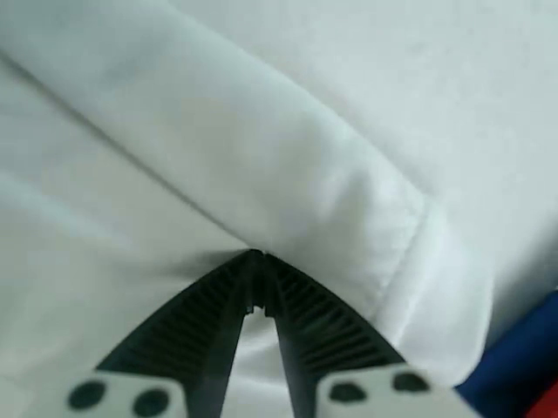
Relative to the camera, the spot at x=403, y=115 sits at a depth of 116 mm.
In the depth comparison of the spot at x=540, y=355 and the spot at x=194, y=353, the closer one is the spot at x=194, y=353.
The 3D distance between the spot at x=540, y=355 and the spot at x=403, y=115 comes to 84 mm.
From the viewpoint of this photo, the spot at x=233, y=249 is 119 mm away.
